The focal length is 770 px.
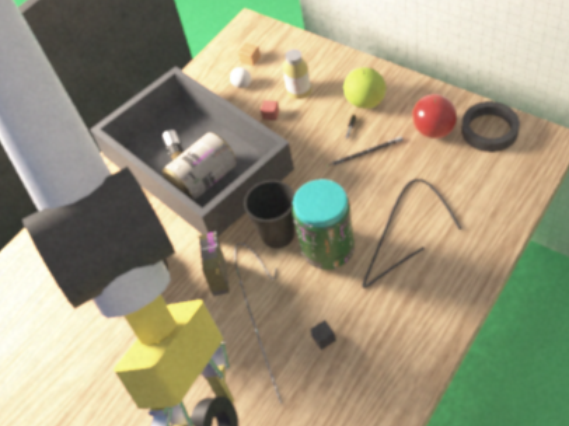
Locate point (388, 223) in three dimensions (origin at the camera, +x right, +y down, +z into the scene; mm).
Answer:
(174, 17, 1281)

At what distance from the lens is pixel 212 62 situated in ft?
5.157

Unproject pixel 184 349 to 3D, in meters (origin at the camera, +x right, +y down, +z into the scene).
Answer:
(-0.101, 0.138, 0.800)

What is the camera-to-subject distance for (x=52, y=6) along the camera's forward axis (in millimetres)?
1527

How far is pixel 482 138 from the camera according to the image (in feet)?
4.375

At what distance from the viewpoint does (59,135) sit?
754 mm

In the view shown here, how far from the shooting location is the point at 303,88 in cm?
145.9

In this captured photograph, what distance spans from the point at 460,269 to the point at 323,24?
870mm

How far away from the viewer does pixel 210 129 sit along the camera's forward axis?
1.461 metres

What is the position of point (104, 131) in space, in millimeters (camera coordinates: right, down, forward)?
(-320, -147, 1410)

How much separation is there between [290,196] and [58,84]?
1.724 feet

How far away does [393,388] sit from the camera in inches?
44.09

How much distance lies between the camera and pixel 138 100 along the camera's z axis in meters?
1.428

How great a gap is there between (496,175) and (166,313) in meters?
0.725

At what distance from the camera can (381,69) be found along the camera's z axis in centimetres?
149.8
